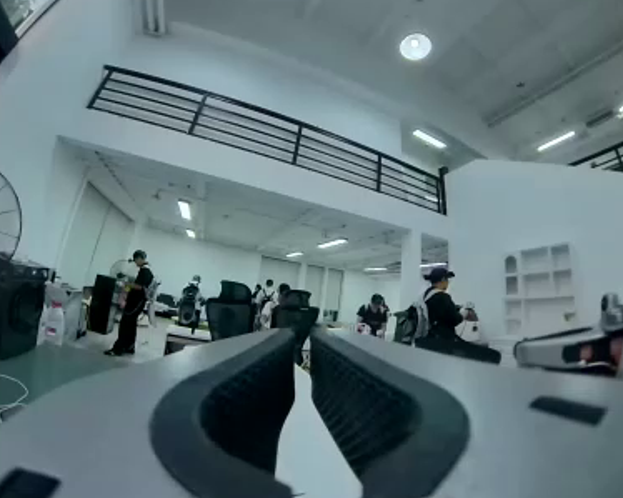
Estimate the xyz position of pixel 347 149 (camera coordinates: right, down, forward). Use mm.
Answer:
(619, -1660, 3914)

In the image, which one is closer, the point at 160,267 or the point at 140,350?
the point at 140,350

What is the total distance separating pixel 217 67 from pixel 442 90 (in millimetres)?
4910

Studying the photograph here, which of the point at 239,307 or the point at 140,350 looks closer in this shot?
the point at 239,307

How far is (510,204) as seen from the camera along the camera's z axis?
304.7cm

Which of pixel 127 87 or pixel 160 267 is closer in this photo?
pixel 127 87

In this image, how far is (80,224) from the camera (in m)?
3.509

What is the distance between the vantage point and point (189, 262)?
6.215 metres

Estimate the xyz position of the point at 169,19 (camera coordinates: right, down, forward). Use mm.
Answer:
(-2447, -3841, 2722)

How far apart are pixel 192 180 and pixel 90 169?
187.1 cm

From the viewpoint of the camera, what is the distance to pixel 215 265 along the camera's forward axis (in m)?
6.481

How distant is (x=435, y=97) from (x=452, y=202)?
2558 mm

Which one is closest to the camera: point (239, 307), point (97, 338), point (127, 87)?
point (239, 307)

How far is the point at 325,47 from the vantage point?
3773 mm

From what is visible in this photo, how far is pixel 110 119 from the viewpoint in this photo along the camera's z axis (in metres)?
2.363

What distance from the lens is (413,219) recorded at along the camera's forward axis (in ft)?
13.145

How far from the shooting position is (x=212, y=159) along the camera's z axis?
2.857m

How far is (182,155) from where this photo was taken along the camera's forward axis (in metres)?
2.715

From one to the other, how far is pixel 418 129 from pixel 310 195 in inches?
132.33

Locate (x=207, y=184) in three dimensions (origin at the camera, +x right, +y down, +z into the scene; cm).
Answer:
(-163.0, -98.2, 358.1)

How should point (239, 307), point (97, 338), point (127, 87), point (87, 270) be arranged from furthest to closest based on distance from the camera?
point (87, 270), point (97, 338), point (127, 87), point (239, 307)

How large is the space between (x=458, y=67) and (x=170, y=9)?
5.820m

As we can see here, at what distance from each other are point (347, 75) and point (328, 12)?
131.1 centimetres
